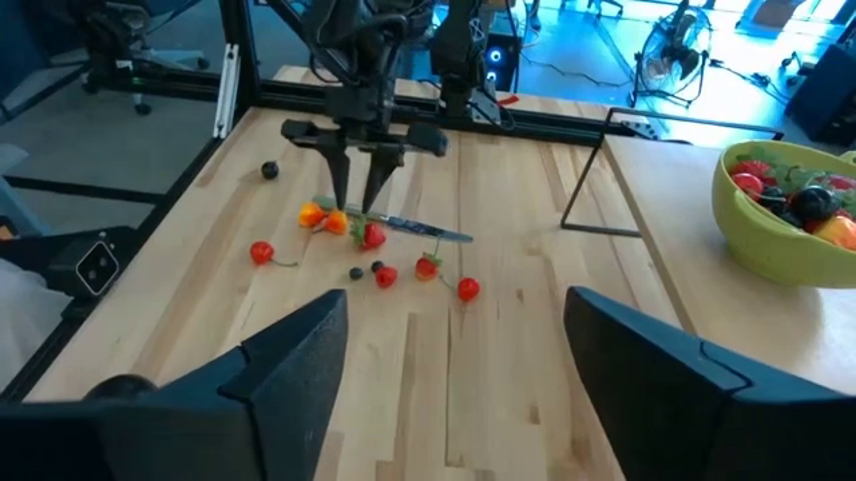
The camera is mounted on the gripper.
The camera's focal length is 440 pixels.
1. How far is the bowl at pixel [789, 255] from where the fingertips are?
Approximately 30.9 centimeters
2. How far is the strawberry at pixel [753, 167] from where the fingertips are?
Approximately 37.5 centimeters
